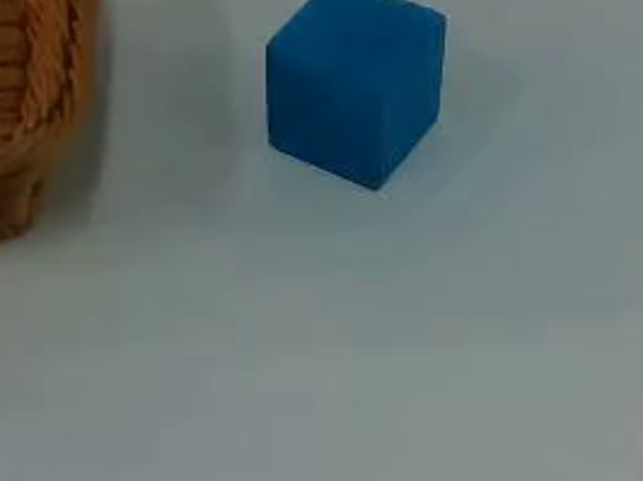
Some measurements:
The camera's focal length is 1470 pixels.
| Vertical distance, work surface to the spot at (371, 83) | 1.9in |
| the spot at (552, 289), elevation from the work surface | 0.0in |
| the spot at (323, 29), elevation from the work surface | 2.0in |
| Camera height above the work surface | 15.2in |
